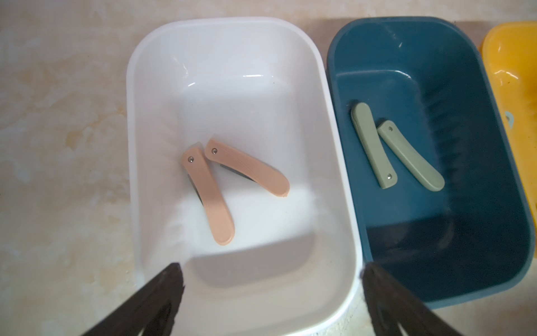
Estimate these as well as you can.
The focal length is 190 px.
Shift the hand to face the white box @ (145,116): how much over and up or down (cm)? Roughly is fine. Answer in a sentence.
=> The move is 11 centimetres to the left and 5 centimetres up.
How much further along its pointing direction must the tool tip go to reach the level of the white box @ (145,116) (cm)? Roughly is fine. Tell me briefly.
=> 10 centimetres ahead.
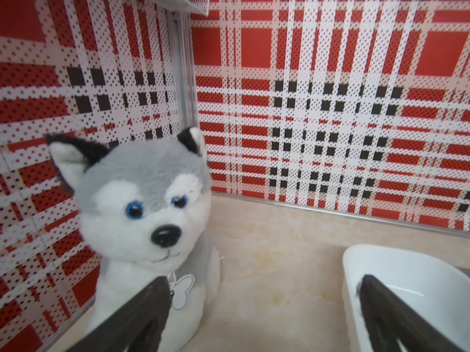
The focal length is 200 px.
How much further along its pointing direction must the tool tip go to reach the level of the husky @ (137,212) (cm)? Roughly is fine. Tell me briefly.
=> 7 centimetres ahead.
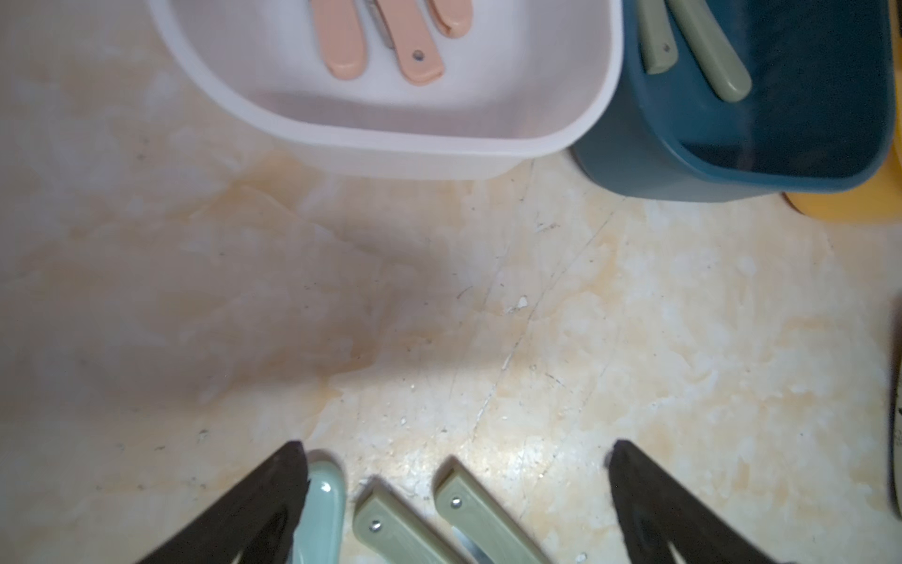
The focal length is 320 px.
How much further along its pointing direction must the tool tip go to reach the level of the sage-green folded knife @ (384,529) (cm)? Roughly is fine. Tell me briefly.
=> 2 centimetres ahead.
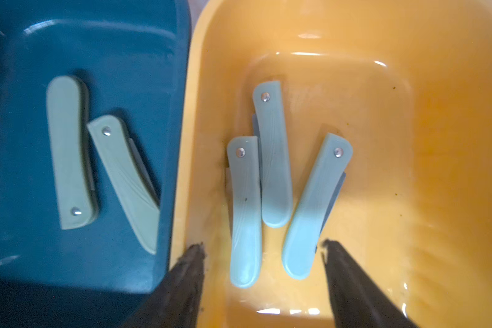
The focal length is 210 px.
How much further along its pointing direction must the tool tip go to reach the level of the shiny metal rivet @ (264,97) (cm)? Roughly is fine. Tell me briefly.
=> 9 centimetres ahead.
